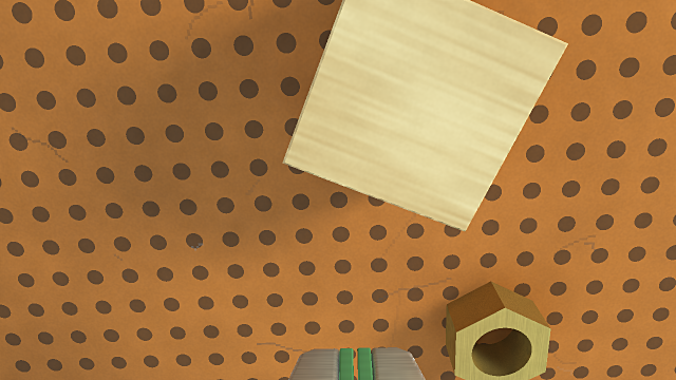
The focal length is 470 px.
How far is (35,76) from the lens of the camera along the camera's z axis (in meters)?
0.12

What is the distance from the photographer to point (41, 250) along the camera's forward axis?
13.7cm

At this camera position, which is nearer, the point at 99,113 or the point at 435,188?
the point at 435,188

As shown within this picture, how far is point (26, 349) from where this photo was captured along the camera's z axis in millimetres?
150

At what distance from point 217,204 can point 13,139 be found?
2.21 inches

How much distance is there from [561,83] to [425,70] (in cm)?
5.6

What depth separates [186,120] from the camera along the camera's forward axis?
12.3 centimetres

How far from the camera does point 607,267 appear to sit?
13.7cm

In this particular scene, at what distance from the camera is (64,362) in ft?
0.50

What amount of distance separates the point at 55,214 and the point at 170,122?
0.147 ft

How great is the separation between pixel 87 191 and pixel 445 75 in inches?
4.06

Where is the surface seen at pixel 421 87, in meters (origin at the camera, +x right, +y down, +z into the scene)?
(0.015, -0.018, 0.082)

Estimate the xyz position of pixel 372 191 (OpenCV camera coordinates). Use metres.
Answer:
(0.006, 0.000, 0.089)

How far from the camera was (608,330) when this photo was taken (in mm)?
145

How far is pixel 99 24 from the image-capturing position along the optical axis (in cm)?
11.5

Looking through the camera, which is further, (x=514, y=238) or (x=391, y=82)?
(x=514, y=238)

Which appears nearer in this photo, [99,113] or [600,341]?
[99,113]
